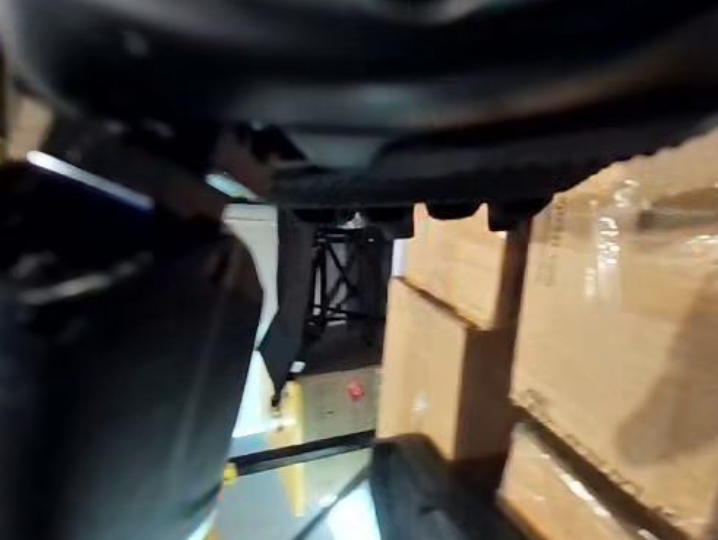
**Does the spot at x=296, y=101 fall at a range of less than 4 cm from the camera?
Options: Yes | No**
No

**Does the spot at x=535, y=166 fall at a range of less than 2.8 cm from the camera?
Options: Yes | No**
No

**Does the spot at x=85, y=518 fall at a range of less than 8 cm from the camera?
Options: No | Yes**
Yes

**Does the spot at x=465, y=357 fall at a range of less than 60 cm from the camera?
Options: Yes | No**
Yes

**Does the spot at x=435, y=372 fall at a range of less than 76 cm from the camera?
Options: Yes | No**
Yes

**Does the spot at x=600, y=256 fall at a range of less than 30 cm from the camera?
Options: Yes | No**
Yes

